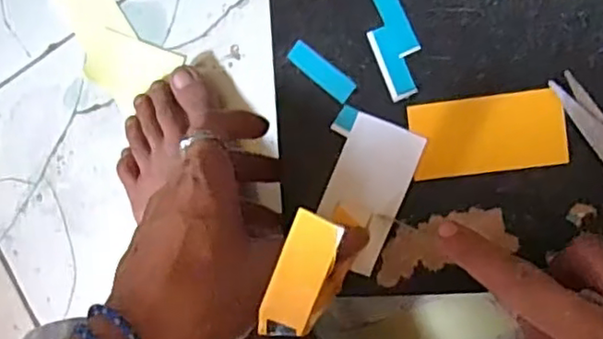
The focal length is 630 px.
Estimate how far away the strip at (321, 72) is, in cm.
34.4
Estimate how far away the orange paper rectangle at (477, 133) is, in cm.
32.7
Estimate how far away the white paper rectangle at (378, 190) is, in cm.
33.8
